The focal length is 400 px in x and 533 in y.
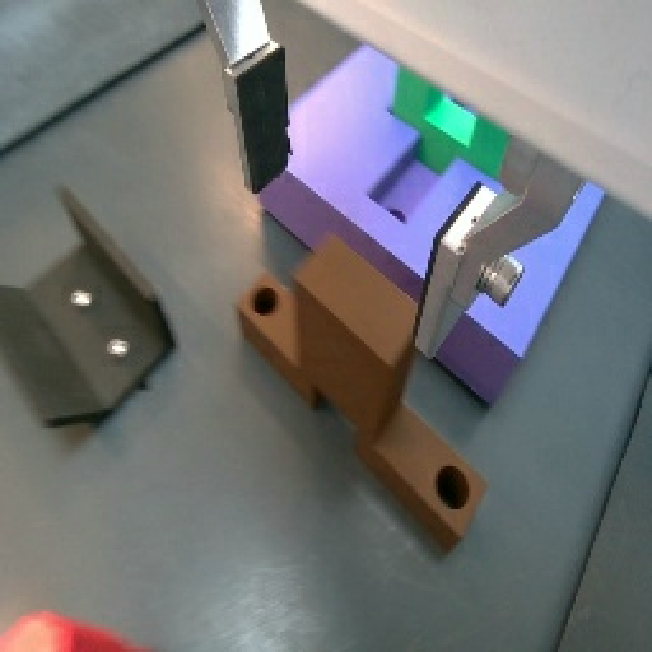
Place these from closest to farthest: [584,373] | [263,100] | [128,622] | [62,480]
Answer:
[263,100] < [128,622] < [62,480] < [584,373]

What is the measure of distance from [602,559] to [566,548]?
1.8 centimetres

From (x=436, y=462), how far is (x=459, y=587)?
5.6cm

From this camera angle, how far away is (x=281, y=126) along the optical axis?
152 millimetres

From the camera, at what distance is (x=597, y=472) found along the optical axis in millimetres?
256

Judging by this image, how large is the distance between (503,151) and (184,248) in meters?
0.26

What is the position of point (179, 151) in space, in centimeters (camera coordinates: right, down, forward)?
(-13.8, -13.0, 39.2)

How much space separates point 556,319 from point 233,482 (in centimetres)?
25.9

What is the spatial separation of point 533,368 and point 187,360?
254mm

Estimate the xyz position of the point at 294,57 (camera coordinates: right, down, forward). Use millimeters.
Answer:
(-29, -239, 468)

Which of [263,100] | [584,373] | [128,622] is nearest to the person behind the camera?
[263,100]

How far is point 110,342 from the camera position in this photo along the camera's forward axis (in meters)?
0.29

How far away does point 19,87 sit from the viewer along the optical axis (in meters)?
0.39

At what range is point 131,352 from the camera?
0.29 metres

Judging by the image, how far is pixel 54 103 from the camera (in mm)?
408

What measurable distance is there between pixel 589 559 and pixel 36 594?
1.035 feet

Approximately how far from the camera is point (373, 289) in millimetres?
192

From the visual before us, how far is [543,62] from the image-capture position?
0.207 ft

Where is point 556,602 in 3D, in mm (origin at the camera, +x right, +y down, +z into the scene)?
(135, 118, 224)

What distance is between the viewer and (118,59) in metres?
0.44

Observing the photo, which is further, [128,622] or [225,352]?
[225,352]

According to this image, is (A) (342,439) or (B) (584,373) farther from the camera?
(B) (584,373)

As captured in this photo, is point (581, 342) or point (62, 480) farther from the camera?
point (581, 342)
